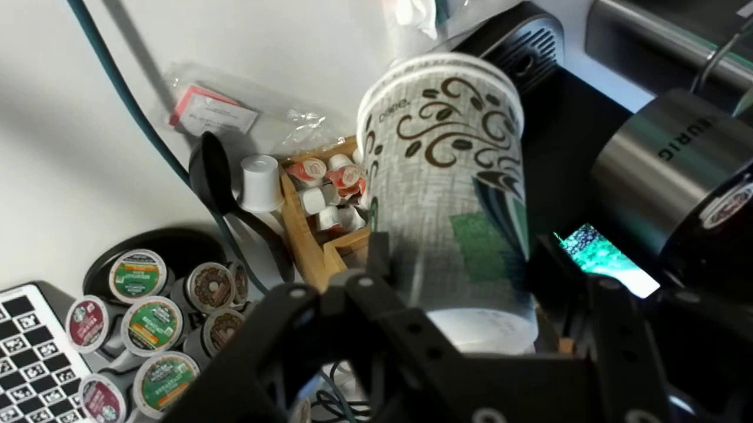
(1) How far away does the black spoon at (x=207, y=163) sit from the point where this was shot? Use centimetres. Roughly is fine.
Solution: ~38 centimetres
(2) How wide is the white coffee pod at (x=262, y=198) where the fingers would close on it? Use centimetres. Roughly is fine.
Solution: ~4 centimetres
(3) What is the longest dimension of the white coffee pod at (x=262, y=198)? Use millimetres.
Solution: ~59 millimetres
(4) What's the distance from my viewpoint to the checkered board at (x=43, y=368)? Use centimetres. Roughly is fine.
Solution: ~45 centimetres
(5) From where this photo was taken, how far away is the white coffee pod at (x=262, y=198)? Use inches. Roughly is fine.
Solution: ~17 inches
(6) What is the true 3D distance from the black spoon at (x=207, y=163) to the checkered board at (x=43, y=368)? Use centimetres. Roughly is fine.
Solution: ~30 centimetres
